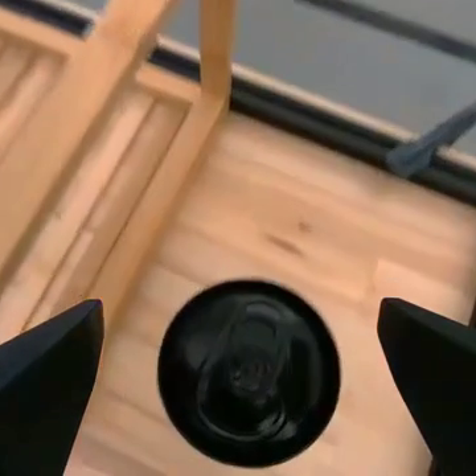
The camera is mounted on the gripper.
**Question:** Seen from my wrist camera, is the dark-topped can at pixel 247,373 above or below my line, and how far in mm?
**Answer:** Down: 28 millimetres

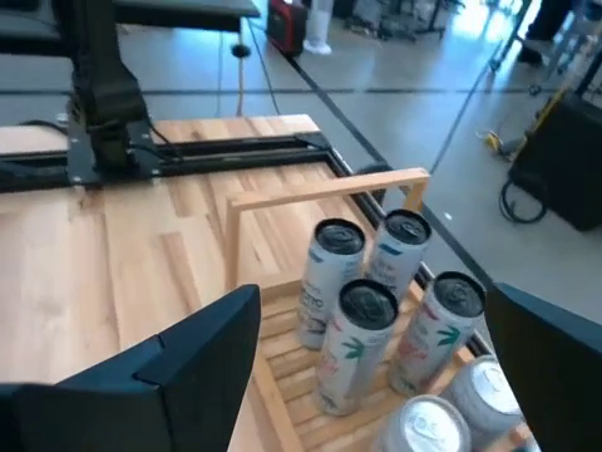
**Question:** Seen from my wrist camera, is the cans above or below my line, and how far in mm?
**Answer:** Down: 137 millimetres

